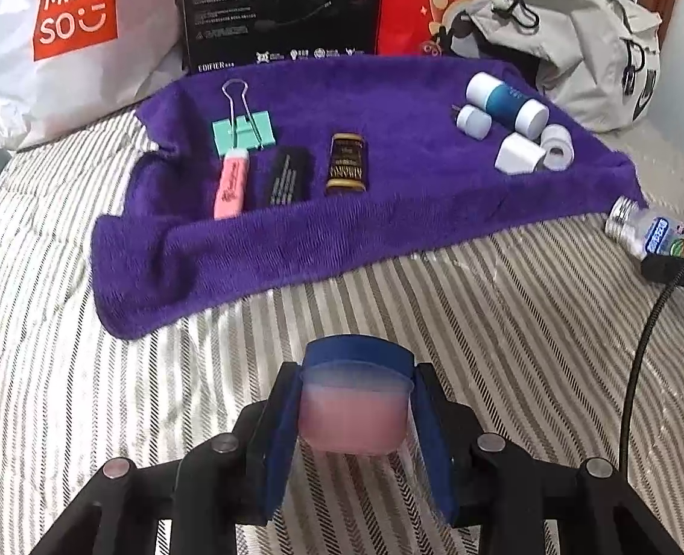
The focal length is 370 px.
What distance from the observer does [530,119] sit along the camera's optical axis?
0.26 m

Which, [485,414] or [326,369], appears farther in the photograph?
[485,414]

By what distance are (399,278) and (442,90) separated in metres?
0.24

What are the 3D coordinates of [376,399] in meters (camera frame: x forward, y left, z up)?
(0.105, -0.010, -0.036)

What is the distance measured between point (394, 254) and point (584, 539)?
15.9 cm

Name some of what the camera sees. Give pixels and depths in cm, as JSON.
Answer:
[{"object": "black stick", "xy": [285, 175], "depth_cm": 21.3}, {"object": "green binder clip", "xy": [243, 132], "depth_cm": 24.2}, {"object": "bedspread", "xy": [483, 319], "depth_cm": 17.4}, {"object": "dark gold-labelled tube", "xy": [347, 163], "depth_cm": 22.3}, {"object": "blue lid", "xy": [359, 352], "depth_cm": 11.0}, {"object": "pink highlighter", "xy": [231, 183], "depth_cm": 20.6}]

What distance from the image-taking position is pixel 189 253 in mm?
154

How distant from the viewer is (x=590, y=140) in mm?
247

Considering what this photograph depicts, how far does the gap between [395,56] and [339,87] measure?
67 millimetres

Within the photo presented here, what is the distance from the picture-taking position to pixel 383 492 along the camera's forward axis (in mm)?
121

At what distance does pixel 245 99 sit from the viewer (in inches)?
11.13

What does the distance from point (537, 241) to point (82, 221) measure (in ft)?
1.00

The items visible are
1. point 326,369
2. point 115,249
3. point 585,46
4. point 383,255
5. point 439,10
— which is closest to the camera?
point 326,369

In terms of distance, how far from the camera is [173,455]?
12.6cm

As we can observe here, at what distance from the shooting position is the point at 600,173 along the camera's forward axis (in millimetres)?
205

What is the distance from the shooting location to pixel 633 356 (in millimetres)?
157

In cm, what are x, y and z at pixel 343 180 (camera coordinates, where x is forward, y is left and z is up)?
(21.3, -0.1, 5.7)

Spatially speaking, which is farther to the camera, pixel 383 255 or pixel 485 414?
pixel 383 255
